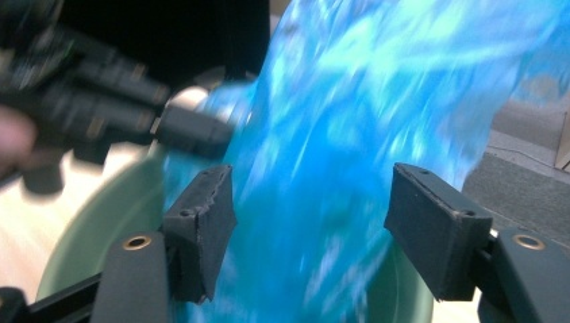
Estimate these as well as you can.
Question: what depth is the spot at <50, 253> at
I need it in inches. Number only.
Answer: 15.7

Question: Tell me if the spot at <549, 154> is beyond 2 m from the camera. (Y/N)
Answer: N

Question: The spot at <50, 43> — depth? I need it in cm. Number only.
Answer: 16.6

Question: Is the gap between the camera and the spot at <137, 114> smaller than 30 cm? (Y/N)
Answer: Y

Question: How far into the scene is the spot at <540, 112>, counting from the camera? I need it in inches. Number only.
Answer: 63.0

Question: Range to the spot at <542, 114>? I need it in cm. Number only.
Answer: 159.3

